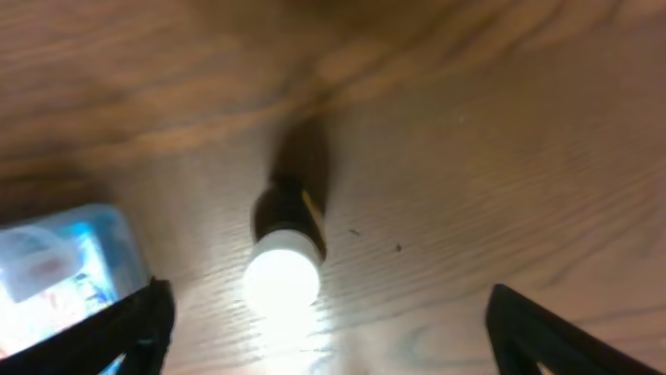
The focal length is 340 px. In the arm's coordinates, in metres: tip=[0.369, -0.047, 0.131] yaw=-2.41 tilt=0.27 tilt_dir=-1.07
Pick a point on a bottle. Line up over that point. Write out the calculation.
Bottle: at (283, 261)
Spot straight below the gripper: (323, 260)
Error right in the picture ≈ -0.016 m
Error up in the picture ≈ 0.001 m
Picture right, in the arm's axes = (cos(yaw), sin(yaw)) = (cos(-2.41), sin(-2.41)) = (-0.744, -0.668)
Picture up, in the arm's axes = (-sin(yaw), cos(yaw)) = (0.668, -0.744)
Move = error right · picture right + error up · picture up = -0.016 · (-0.744, -0.668) + 0.001 · (0.668, -0.744) = (0.013, 0.010) m
Target = tip + move = (0.369, -0.047) + (0.013, 0.010) = (0.382, -0.037) m
Distance to move = √(0.013² + 0.010²) = 0.016 m
Lined up before the move (within 0.02 m)? 0.016 < 0.02, so yes
